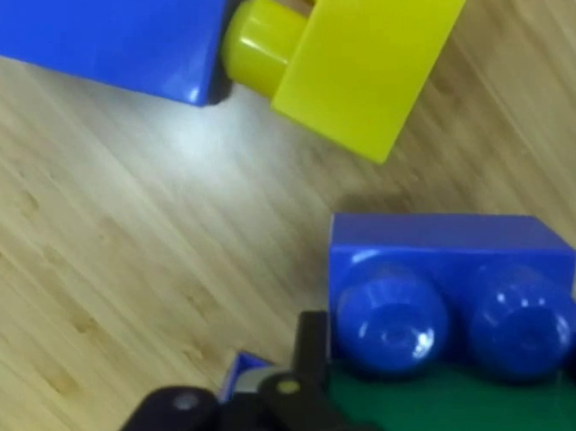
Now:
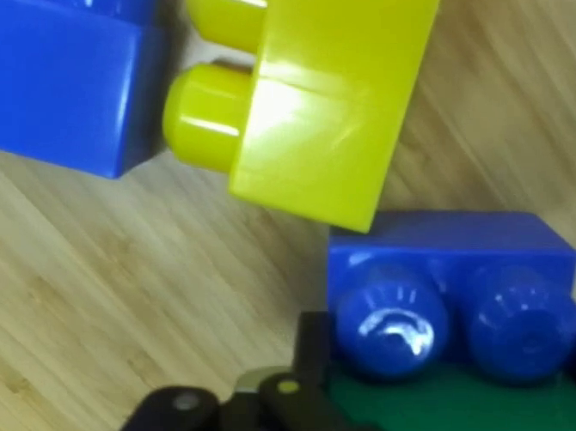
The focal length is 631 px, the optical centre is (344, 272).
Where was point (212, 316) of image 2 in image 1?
[267, 251]
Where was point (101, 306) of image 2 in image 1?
[166, 245]
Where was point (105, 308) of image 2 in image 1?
[169, 247]
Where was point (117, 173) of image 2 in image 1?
[203, 103]
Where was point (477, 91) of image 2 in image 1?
[500, 40]
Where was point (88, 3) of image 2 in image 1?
out of view
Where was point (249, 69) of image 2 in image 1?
[306, 22]
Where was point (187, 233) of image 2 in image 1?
[247, 174]
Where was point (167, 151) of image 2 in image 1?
[231, 98]
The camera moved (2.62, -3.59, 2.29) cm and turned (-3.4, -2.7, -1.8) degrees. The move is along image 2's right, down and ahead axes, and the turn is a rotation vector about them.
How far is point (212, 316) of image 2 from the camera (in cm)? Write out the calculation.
Same point in image 1: (267, 251)
Lens distortion: small
With the camera's turn undone = (267, 251) rotated by (3.4, 2.7, 1.8) degrees = (298, 212)
Shift in y = 212 − 316 = -104 px
Pixels from centre = 212 − 272 = -60 px
Depth = (focal length × move down − pixels from centre × move ahead) ÷ shift = (631 × (-3.59) − (-60) × 2.29) ÷ (-104) = (-2265.29 − (-137.4)) ÷ (-104) = -2127.89 ÷ (-104) = 20.5 cm
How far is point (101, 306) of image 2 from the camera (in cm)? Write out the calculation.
Same point in image 1: (166, 245)
Lens distortion: small
With the camera's turn undone = (166, 245) rotated by (3.4, 2.7, 1.8) degrees = (198, 203)
Shift in y = 203 − 306 = -103 px
Pixels from centre = 203 − 272 = -69 px
Depth = (focal length × move down − pixels from centre × move ahead) ÷ shift = (631 × (-3.59) − (-69) × 2.29) ÷ (-103) = (-2265.29 − (-158.01)) ÷ (-103) = -2107.28 ÷ (-103) = 20.5 cm
